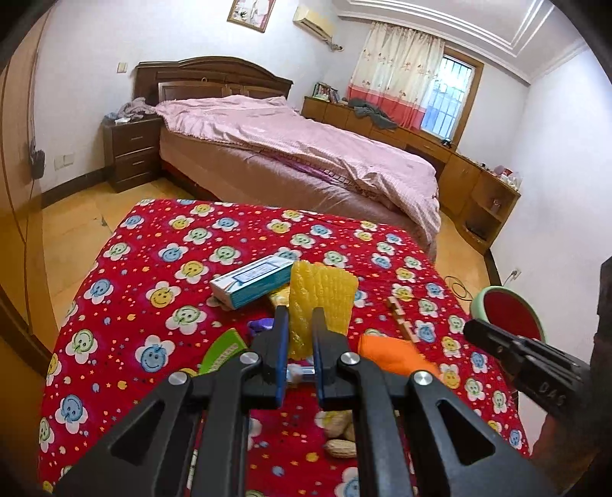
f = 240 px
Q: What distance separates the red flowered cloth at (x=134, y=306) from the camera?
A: 19.9 cm from the camera.
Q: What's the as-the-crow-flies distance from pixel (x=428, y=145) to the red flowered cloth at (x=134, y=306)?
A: roughly 327.2 cm
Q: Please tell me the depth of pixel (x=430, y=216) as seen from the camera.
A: Pixel (x=430, y=216) sits about 80.7 cm away.
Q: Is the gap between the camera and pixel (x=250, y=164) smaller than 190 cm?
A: Yes.
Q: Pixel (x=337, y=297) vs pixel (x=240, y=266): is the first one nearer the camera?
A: Yes.
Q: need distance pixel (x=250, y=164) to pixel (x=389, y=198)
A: They're about 65.4 cm apart.
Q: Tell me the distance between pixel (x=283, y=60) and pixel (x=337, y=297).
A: About 328.7 cm.
